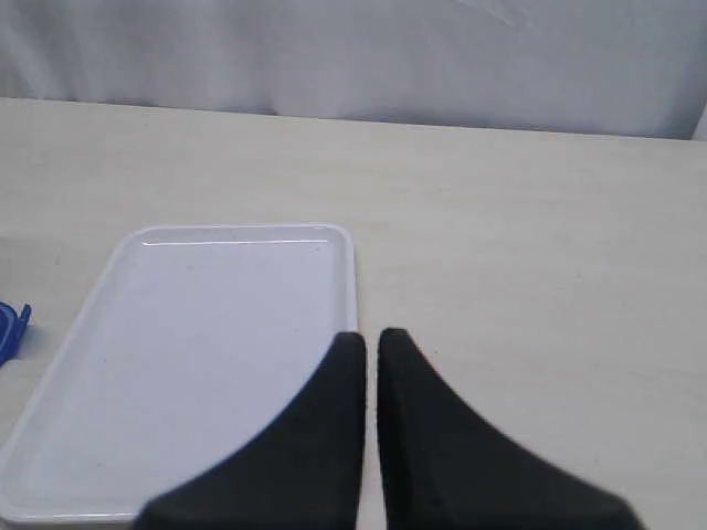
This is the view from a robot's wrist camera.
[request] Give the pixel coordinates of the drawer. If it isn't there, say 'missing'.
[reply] missing
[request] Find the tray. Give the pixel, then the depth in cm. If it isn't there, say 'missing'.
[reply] 166,352, 37.9 cm
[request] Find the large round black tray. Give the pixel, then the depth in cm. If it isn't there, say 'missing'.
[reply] missing
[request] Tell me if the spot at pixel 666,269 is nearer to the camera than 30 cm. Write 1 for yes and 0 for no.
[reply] 0
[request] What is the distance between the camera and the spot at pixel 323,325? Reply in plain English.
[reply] From the lens, the spot at pixel 323,325 is about 40.0 cm away.
